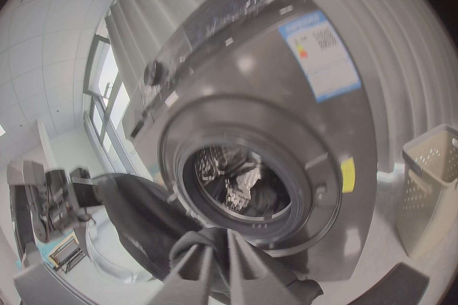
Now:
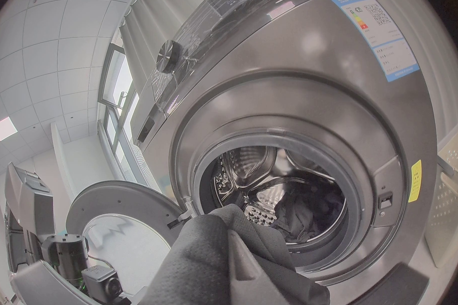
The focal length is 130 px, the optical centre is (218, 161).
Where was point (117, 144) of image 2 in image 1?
[104, 135]
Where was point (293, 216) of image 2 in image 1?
[260, 197]
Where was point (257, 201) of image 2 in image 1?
[236, 185]
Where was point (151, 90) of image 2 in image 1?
[140, 97]
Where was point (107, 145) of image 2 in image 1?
[94, 136]
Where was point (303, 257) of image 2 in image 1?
[266, 229]
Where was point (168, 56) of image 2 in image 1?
[153, 75]
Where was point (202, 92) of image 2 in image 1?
[180, 106]
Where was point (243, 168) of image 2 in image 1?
[224, 156]
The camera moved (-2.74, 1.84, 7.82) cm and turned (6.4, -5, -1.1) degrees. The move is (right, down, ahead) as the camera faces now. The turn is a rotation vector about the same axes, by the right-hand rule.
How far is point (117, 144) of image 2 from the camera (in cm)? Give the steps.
Match in image 1: (104, 135)
Lens distortion: too large to triangulate
Depth by eye ~ 261.5 cm
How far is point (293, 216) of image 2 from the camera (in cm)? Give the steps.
Match in image 1: (260, 197)
Lens distortion: too large to triangulate
Depth by eye ~ 28.8 cm
